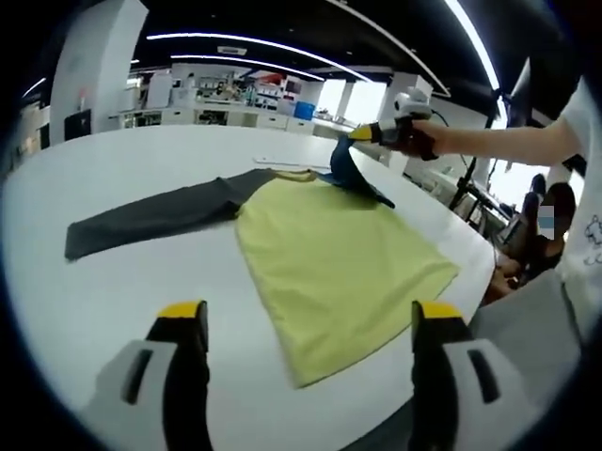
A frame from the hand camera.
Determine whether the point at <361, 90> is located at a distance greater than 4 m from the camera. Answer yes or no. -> yes
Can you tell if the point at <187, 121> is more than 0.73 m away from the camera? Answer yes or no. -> yes
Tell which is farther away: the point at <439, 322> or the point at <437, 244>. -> point at <437, 244>
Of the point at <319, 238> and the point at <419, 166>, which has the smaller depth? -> point at <319, 238>
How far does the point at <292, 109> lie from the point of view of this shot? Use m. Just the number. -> 2.63
